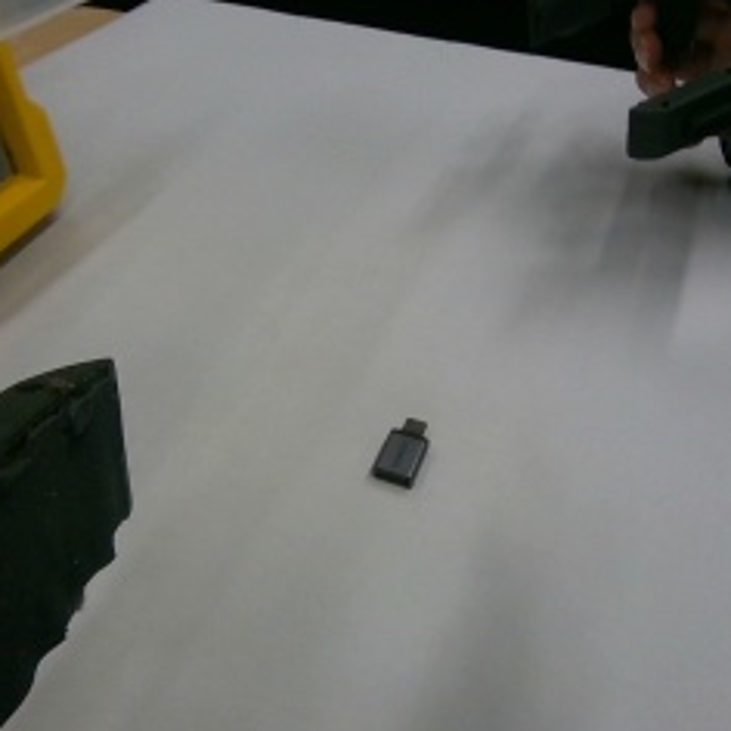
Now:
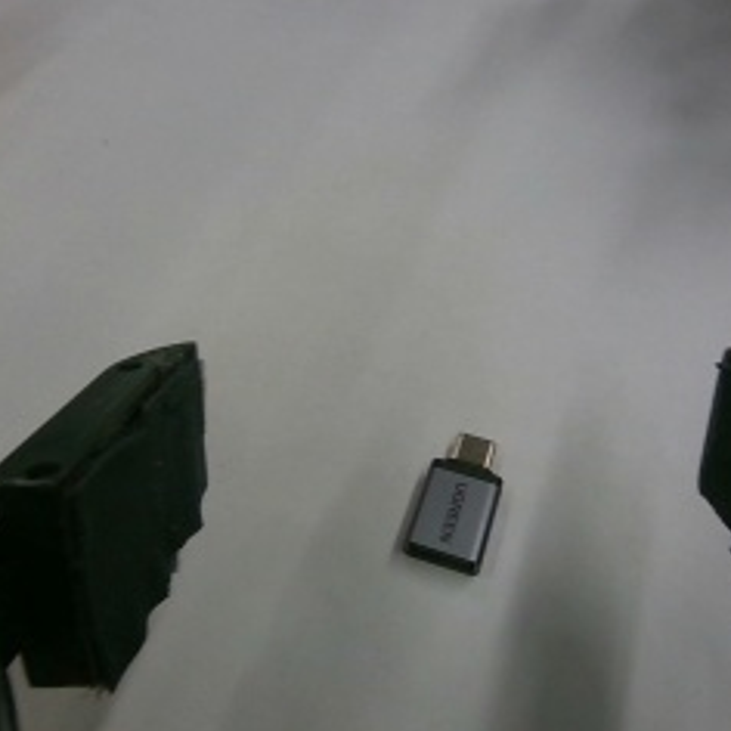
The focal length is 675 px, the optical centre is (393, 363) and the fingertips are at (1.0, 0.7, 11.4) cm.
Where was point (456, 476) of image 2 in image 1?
[403, 437]
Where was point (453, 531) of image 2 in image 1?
[399, 463]
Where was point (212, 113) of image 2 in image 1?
[267, 230]
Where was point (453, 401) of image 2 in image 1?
[405, 402]
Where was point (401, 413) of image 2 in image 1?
[374, 408]
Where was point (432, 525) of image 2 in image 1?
[388, 460]
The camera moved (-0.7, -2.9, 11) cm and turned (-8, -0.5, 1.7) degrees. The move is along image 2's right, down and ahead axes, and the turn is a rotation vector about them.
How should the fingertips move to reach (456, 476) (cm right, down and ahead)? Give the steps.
Match in image 1: (403, 437)
Lens distortion: small
Corrected for the turn = (403, 437) rotated by (8, 0.5, -1.7) degrees = (410, 342)
Disparity in y = 342 - 476 = -134 px
Pixels from centre = 342 - 363 = -21 px
Depth = (focal length × move down - pixels from centre × move ahead) / disparity = (675 × (-2.9) - (-21) × 11) / (-134) = (-1957.5 - (-231)) / (-134) = -1726.5 / (-134) = 12.9 cm
Right of the camera = (x - centre x) × depth / focal length = (456 - 393) × 12.9 / 675 = 1.2 cm
Down from the camera = (y - centre y) × depth / focal length = (476 - 363) × 12.9 / 675 = 2.2 cm
Offset = (right, down, depth) - fingertips = (1.2, 2.2, 12.9) - (1.0, 0.7, 11.4) = (0.2, 1.5, 1.5) cm
Between the fingers? no
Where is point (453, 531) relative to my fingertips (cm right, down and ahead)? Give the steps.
Match in image 1: (399, 463)
Lens distortion: small
Corrected for the turn = (399, 463) rotated by (8, 0.5, -1.7) degrees = (406, 368)
Disparity in y = 368 - 531 = -163 px
Pixels from centre = 368 - 363 = 5 px
Depth = (focal length × move down - pixels from centre × move ahead) / disparity = (675 × (-2.9) - 5 × 11) / (-163) = (-1957.5 - 55) / (-163) = -2012.5 / (-163) = 12.3 cm
Right of the camera = (x - centre x) × depth / focal length = (453 - 393) × 12.3 / 675 = 1.1 cm
Down from the camera = (y - centre y) × depth / focal length = (531 - 363) × 12.3 / 675 = 3.1 cm
Offset = (right, down, depth) - fingertips = (1.1, 3.1, 12.3) - (1.0, 0.7, 11.4) = (0.1, 2.4, 0.9) cm
Between the fingers? no
